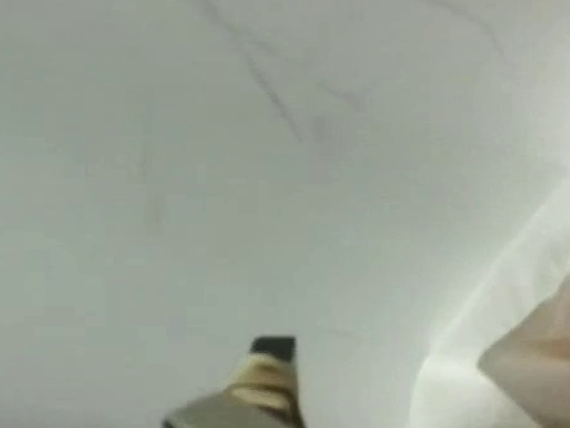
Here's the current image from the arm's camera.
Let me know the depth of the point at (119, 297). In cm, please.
Looks like 23.0 centimetres.

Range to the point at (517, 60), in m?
The point at (517, 60) sits about 0.140 metres away.

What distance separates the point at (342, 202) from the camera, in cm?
Roughly 17.7 centimetres from the viewpoint.

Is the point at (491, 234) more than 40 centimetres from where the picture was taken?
no

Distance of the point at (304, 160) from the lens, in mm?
I'd estimate 172 millimetres.

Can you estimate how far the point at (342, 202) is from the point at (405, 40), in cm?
Estimated: 4.2 centimetres.

